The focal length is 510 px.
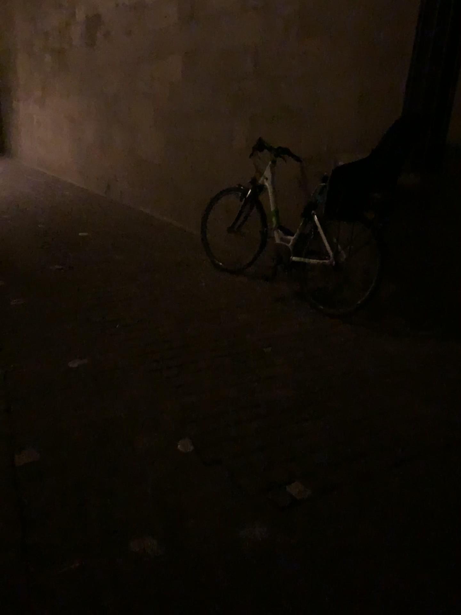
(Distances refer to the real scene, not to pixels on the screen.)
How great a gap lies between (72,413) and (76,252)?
2620 mm

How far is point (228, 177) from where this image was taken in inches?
195

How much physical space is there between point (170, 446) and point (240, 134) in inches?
133

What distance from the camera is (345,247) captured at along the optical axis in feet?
12.3

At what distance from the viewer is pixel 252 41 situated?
442 cm

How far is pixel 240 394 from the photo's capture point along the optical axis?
2.53 metres

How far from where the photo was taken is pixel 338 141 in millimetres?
3820

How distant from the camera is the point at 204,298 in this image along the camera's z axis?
372 cm

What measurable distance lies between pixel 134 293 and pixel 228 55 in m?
2.50

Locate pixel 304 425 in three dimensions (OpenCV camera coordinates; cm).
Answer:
(34, 56, 229)

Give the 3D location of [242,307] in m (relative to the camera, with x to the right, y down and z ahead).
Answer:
(0.09, 0.05, 3.56)

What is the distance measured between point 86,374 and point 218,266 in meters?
1.91

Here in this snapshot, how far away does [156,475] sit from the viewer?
1963 millimetres

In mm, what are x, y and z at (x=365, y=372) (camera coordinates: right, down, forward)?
(729, 385, 2750)

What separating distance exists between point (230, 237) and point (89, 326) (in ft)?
5.43

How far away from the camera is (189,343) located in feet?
9.98

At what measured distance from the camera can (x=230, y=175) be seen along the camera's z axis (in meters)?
4.91

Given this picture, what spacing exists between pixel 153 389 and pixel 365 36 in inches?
109
